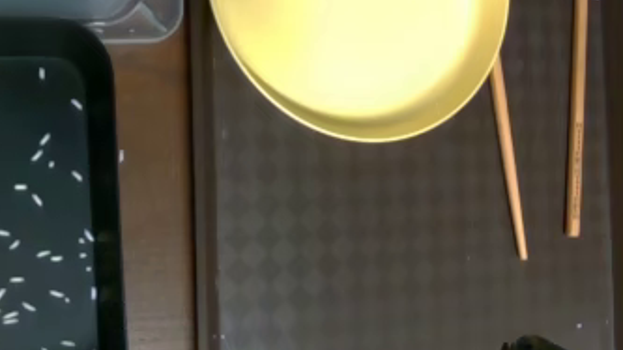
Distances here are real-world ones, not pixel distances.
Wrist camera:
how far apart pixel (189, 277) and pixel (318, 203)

Straight line: 8.3 cm.

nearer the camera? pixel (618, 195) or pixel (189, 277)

pixel (189, 277)

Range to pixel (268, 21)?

Pixel (268, 21) sits about 32.9 cm away.

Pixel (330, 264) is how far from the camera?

Looks like 34.8 cm.

